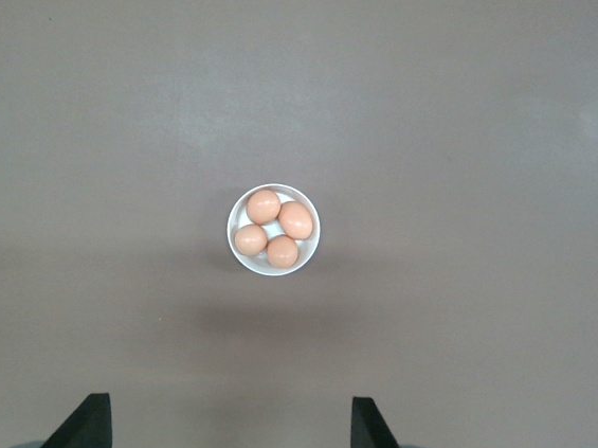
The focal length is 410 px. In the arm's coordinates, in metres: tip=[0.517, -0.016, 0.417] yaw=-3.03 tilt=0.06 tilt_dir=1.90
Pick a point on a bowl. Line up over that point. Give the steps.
Bowl: pixel (257, 264)
Spot straight below the gripper: (246, 251)
Error right in the picture ~ 0.014 m
Error up in the picture ~ -0.021 m
Picture right, in the arm's axes = (cos(yaw), sin(yaw)) = (cos(-3.03), sin(-3.03)) = (-0.994, -0.111)
Picture up, in the arm's axes = (-sin(yaw), cos(yaw)) = (0.111, -0.994)
Move = error right * picture right + error up * picture up = 0.014 * (-0.994, -0.111) + (-0.021) * (0.111, -0.994) = (-0.016, 0.019) m
Goal = tip + move = (0.517, -0.016) + (-0.016, 0.019) = (0.501, 0.003) m
Distance to move = sqrt((-0.016)**2 + 0.019**2) = 0.025 m
Lined up already (within 0.02 m)? 0.025 >= 0.02, so no
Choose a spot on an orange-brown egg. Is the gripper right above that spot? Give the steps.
Orange-brown egg: pixel (282, 249)
Spot straight below the gripper: (246, 251)
Error right in the picture ~ 0.045 m
Error up in the picture ~ 0.002 m
Picture right, in the arm's axes = (cos(yaw), sin(yaw)) = (cos(-3.03), sin(-3.03)) = (-0.994, -0.111)
Picture up, in the arm's axes = (-sin(yaw), cos(yaw)) = (0.111, -0.994)
Move = error right * picture right + error up * picture up = 0.045 * (-0.994, -0.111) + 0.002 * (0.111, -0.994) = (-0.045, -0.007) m
Goal = tip + move = (0.517, -0.016) + (-0.045, -0.007) = (0.472, -0.023) m
Distance to move = sqrt((-0.045)**2 + (-0.007)**2) = 0.046 m
Lined up (within 0.02 m)? 0.046 >= 0.02, so no
